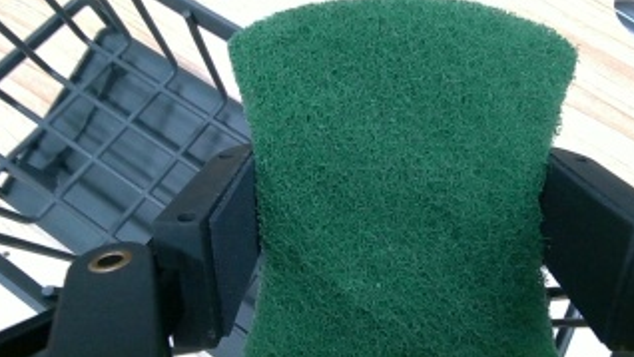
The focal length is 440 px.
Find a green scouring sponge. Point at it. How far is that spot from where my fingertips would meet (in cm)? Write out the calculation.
Where the fingertips would meet: pixel (396, 184), depth ≈ 11.2 cm
Green scouring sponge: pixel (403, 198), depth ≈ 7.9 cm
Forward = object depth − fingertip depth = 7.9 − 11.2 = -3.3 cm
Right of the fingertips ≈ -0.1 cm
Down from the fingertips ≈ 0.1 cm
Distance = √(forward² + right² + down²) = √((-3.3)² + (-0.1)² + 0.1²) = 3.3 cm
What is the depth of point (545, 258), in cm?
8.6
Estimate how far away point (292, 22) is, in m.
0.081
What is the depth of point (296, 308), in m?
0.085
